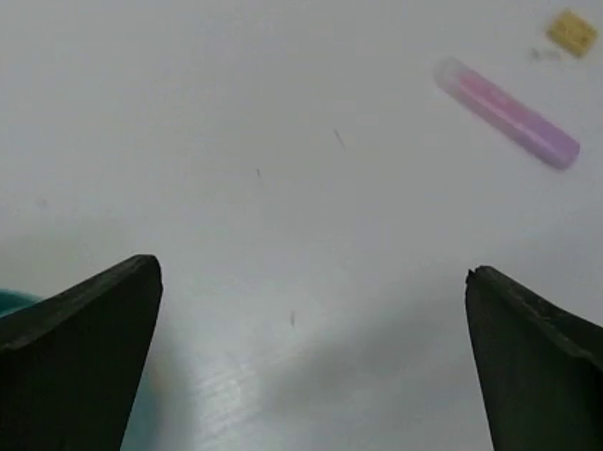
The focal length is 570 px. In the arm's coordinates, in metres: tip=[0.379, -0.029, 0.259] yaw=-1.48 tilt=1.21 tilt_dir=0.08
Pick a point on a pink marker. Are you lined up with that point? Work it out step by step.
Pink marker: pixel (482, 96)
Where the gripper would land if lowered straight down: (316, 350)
Gap right in the picture ≈ 0.120 m
Gap up in the picture ≈ 0.185 m
Picture right, in the arm's axes = (cos(yaw), sin(yaw)) = (cos(-1.48), sin(-1.48)) = (0.091, -0.996)
Picture up, in the arm's axes = (-sin(yaw), cos(yaw)) = (0.996, 0.091)
Move = gap right * picture right + gap up * picture up = 0.120 * (0.091, -0.996) + 0.185 * (0.996, 0.091) = (0.195, -0.103) m
Goal = tip + move = (0.379, -0.029) + (0.195, -0.103) = (0.574, -0.132) m
Distance to move = sqrt(0.195^2 + (-0.103)^2) = 0.221 m
Lined up (within 0.02 m)? 0.221 >= 0.02, so no
